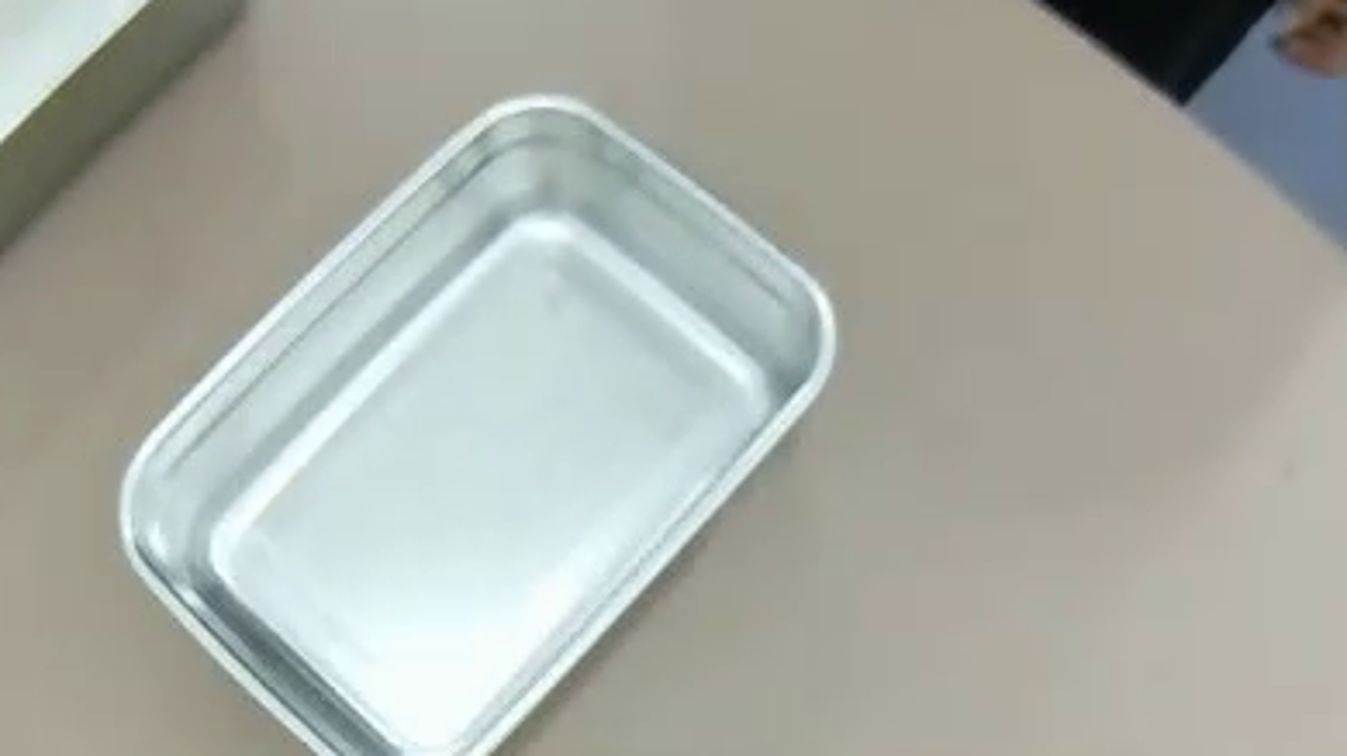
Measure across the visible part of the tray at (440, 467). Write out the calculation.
Physical size: about 13.1 cm
Edge pixels: (311, 278), (640, 588)
Size in the image = sqrt((640 - 311)^2 + (588 - 278)^2) = 452 px
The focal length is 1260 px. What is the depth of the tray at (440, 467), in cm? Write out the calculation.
Depth = focal length * physical size / size in the image = 1260 * 13.1 / 452 = 36.5 cm
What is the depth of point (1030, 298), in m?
0.40
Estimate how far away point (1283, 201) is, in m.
0.41
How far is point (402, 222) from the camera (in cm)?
35.4
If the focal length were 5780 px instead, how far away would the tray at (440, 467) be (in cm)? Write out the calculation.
Depth = focal length * physical size / size in the image = 5780 * 13.1 / 452 = 167.5 cm
